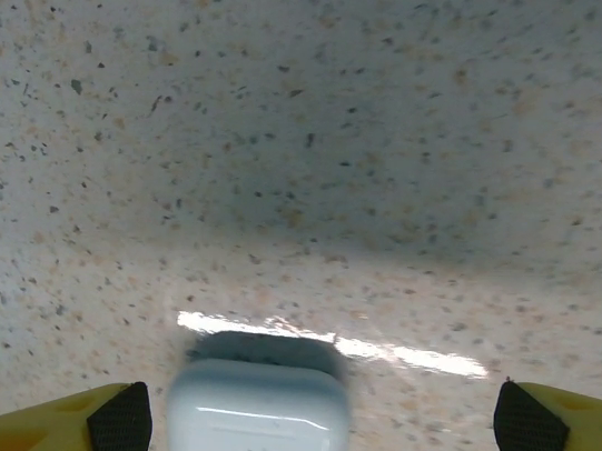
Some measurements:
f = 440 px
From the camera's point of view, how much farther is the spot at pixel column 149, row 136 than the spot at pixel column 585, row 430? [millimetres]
73
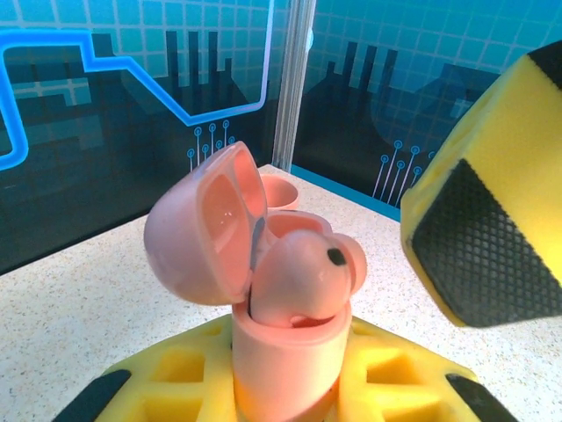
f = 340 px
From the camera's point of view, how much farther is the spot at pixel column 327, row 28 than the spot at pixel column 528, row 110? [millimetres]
641
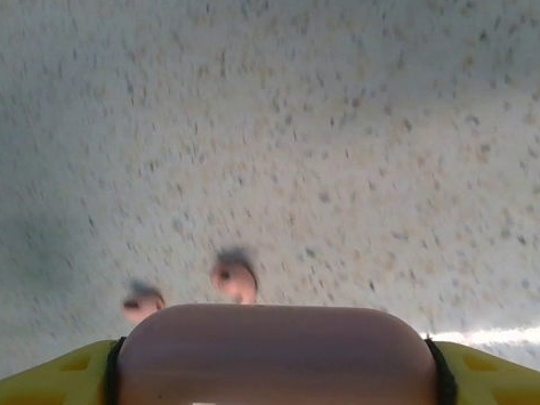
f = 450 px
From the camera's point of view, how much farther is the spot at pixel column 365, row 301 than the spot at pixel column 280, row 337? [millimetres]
118
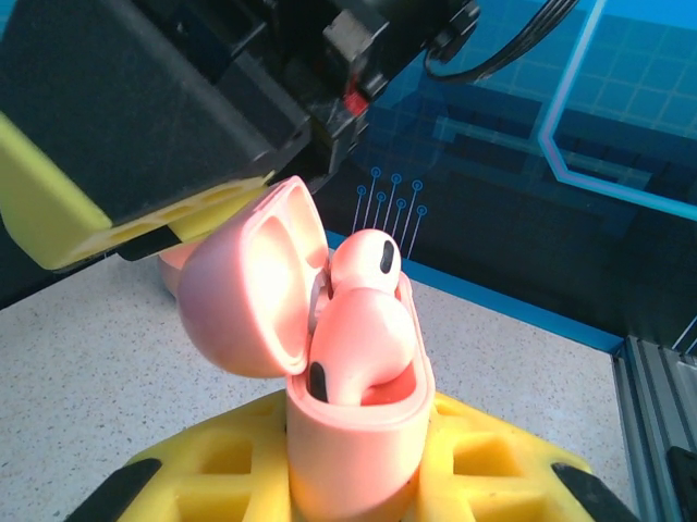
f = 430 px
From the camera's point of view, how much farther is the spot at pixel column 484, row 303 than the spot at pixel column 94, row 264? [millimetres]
90
